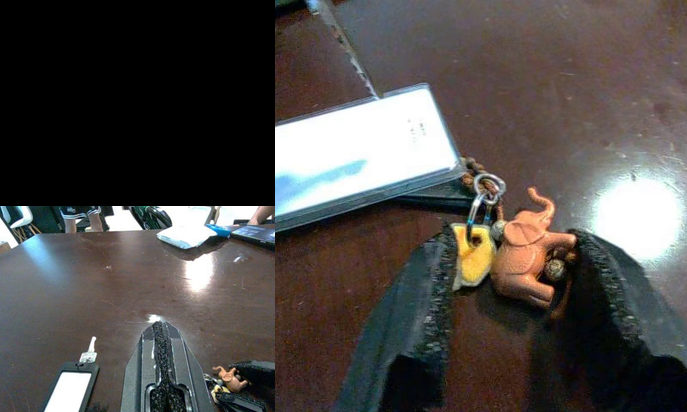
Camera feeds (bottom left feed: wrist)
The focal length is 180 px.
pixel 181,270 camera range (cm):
41.0
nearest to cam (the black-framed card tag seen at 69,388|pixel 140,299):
black-framed card tag seen at 69,388
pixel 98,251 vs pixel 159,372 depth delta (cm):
50.4
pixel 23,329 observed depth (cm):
35.5
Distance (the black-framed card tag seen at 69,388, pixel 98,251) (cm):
45.2
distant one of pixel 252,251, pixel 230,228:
pixel 230,228
